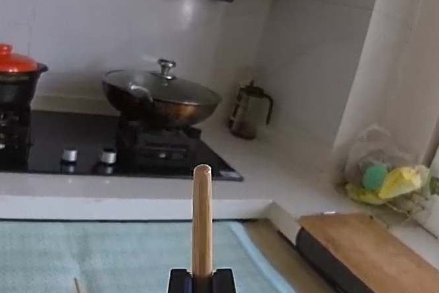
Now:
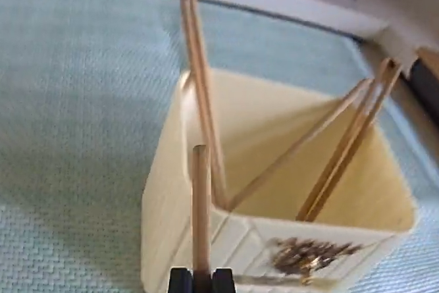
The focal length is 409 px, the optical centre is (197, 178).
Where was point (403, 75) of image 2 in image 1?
[291, 243]
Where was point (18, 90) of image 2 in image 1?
out of view
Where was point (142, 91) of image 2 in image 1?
out of view
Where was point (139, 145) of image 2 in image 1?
out of view
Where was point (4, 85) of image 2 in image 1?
out of view
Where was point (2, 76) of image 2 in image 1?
out of view
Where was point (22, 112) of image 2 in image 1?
out of view
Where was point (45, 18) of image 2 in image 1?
out of view
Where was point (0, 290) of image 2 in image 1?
out of view
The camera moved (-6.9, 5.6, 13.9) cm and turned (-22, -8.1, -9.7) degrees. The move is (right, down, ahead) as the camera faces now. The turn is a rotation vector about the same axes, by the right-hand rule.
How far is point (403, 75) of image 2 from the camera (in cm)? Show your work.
Match in image 1: (291, 243)
Lens distortion: too large to triangulate
Estimated depth ≈ 70.7 cm
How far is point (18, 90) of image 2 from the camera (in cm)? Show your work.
Match in image 1: out of view, so can't triangulate
Estimated depth ≈ 39.3 cm
